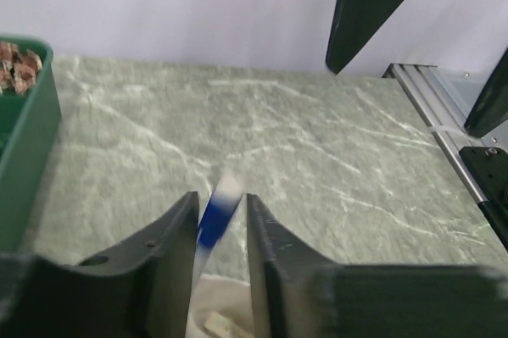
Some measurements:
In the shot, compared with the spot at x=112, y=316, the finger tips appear higher.
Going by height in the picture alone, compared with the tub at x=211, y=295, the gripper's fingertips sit higher.
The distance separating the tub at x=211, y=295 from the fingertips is 3 inches.
